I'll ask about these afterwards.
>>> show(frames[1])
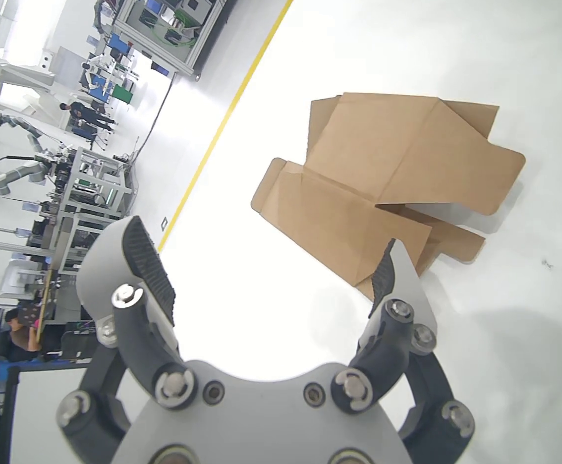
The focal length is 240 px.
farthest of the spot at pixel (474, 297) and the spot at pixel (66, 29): spot at pixel (66, 29)
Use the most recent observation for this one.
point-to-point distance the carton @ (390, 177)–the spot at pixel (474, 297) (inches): 4
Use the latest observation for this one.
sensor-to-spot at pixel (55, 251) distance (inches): 116
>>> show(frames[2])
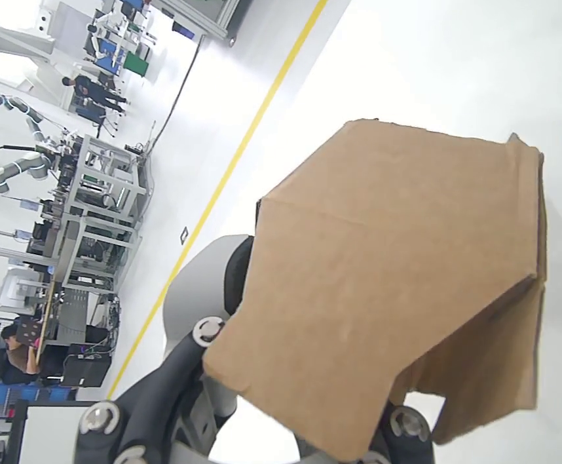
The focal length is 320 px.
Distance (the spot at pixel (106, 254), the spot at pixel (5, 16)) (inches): 221
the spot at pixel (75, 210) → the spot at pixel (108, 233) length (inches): 19
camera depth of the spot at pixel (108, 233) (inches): 156
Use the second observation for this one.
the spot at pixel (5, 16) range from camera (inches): 223
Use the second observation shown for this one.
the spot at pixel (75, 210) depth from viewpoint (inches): 146
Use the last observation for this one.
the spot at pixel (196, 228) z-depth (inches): 94
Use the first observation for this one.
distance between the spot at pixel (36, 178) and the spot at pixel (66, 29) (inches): 216
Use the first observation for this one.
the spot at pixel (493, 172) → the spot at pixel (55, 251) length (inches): 169
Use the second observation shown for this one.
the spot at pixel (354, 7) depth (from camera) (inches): 17
